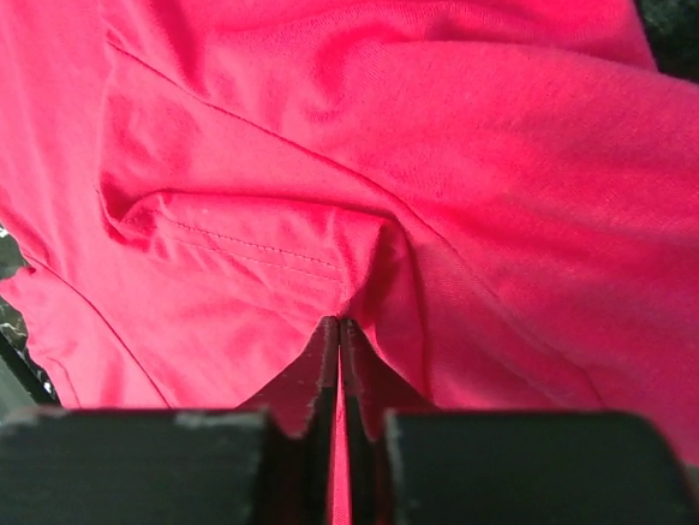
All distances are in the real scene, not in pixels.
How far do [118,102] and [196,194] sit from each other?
1.82 inches

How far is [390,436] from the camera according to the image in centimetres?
3.7

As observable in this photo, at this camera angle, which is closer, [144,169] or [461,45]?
[461,45]

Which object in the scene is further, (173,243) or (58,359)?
(58,359)

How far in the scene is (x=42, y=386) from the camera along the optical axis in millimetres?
384

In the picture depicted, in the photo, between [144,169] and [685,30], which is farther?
[144,169]

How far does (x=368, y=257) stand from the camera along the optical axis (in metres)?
0.138

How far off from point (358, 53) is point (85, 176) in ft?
0.552

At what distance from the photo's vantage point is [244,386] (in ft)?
0.713

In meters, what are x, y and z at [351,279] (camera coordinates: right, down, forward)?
(0.001, 0.005, 0.143)

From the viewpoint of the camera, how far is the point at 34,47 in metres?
0.208

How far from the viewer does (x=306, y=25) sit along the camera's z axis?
0.121 meters

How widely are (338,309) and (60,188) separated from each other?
176 millimetres

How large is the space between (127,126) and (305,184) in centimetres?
8.3

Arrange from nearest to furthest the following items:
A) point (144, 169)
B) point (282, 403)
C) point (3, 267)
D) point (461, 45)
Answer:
point (282, 403), point (461, 45), point (144, 169), point (3, 267)

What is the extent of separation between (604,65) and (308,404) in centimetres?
8.5

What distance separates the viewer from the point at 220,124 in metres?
0.156

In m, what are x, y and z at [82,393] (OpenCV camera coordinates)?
(-0.190, 0.093, 0.329)

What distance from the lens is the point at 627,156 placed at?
0.097 m

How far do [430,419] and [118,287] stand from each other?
0.246 metres

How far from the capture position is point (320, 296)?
16.0 centimetres

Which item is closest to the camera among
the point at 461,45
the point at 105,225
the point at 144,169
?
the point at 461,45

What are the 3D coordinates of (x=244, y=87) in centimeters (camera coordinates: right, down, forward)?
(-3.2, -5.3, 14.1)
